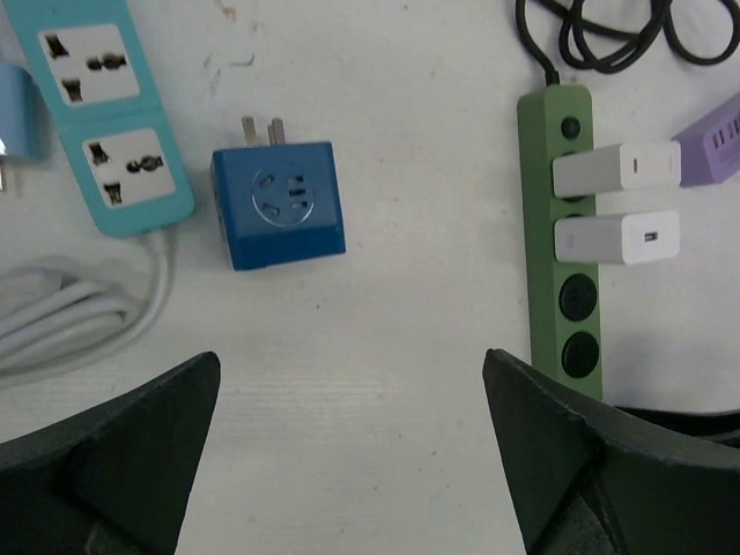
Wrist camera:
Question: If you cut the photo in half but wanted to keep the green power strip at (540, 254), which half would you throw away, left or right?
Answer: Left

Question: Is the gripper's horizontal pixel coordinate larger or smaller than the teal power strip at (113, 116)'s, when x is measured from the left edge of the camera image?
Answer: Larger

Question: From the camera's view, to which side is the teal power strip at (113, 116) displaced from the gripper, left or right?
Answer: Left

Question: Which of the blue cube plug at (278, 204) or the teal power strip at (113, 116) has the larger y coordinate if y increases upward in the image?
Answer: The teal power strip

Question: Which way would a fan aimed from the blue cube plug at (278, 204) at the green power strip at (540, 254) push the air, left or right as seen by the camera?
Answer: Right

